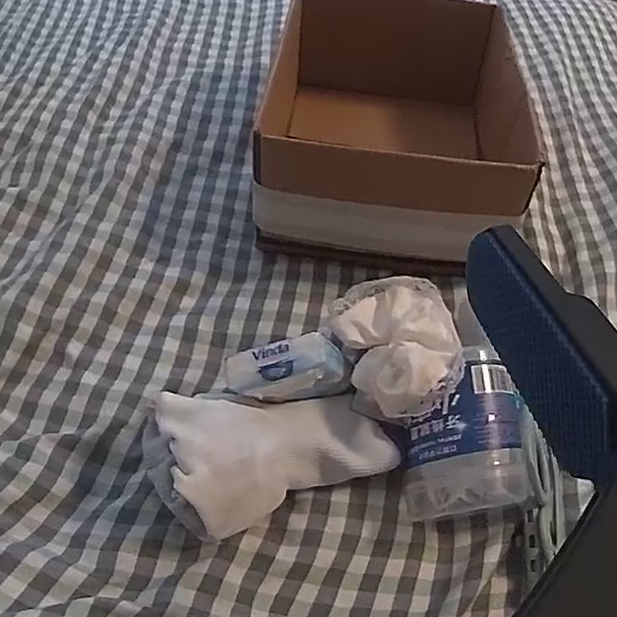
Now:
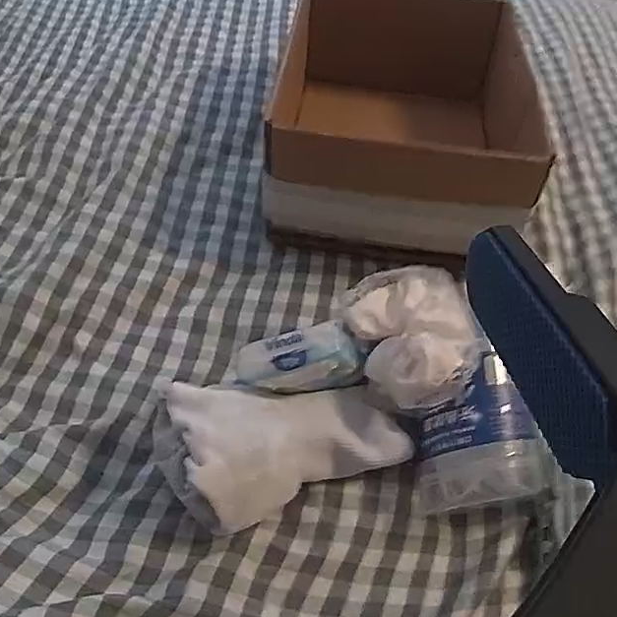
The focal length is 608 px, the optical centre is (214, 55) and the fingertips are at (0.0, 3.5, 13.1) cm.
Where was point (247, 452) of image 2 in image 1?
[233, 461]
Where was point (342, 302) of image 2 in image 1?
[331, 311]
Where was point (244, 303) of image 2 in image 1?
[234, 312]
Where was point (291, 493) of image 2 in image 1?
[278, 500]
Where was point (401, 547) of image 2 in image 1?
[387, 553]
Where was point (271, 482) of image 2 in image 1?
[257, 490]
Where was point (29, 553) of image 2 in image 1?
[23, 558]
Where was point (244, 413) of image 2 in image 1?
[231, 422]
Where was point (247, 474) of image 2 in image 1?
[233, 483]
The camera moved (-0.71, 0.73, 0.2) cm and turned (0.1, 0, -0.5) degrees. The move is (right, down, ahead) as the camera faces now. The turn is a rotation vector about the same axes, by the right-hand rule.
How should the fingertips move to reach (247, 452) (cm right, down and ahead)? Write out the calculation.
In image 1: (233, 461)
Lens distortion: too large to triangulate
Depth by eye ~ 22.2 cm
Right of the camera ~ 1.4 cm
Down from the camera ~ 17.2 cm
Offset = (right, down, depth) - fingertips = (1.4, 17.2, 22.2) - (0.0, 3.5, 13.1) = (1.4, 13.7, 9.1) cm
Would closing now pinch that exact spot? no
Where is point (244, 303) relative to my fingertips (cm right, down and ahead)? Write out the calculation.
In image 1: (234, 312)
Lens distortion: large, but it mostly cancels out here
With the camera's turn undone = (234, 312) rotated by (-0.1, 0, 0.5) degrees = (232, 313)
Parallax in x = 232 - 244 = -12 px
Pixels from centre = 232 - 214 = 18 px
Depth = (focal length * move right - pixels from centre * move ahead) / parallax = (608 * (-0.71) - 18 * 0.2) / (-12) = (-431.68 - 3.6) / (-12) = -435.28 / (-12) = 36.3 cm
Right of the camera ~ 1.9 cm
Down from the camera ~ 15.8 cm
Offset = (right, down, depth) - fingertips = (1.9, 15.8, 36.3) - (0.0, 3.5, 13.1) = (1.9, 12.3, 23.2) cm
Would closing now pinch that exact spot? no
